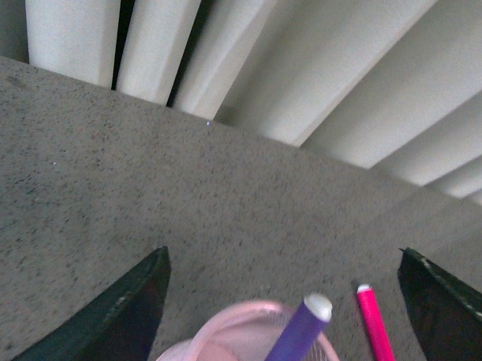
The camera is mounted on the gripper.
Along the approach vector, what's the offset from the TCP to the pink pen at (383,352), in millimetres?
102
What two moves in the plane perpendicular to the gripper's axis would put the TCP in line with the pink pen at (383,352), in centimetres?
right 11.2, down 20.4
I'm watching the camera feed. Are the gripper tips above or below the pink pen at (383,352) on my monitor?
above
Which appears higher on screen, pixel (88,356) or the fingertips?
the fingertips
